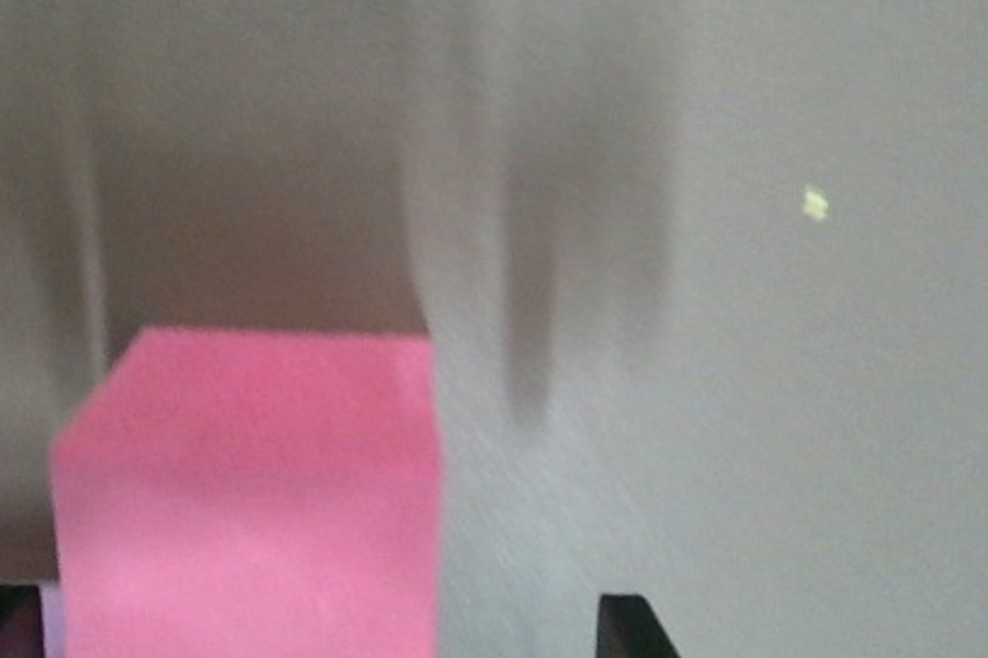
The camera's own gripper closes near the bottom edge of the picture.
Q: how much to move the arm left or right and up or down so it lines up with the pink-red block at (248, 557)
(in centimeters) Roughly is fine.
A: Left: 1 cm, then up: 3 cm.
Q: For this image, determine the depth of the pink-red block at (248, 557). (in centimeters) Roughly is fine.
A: 13 cm.
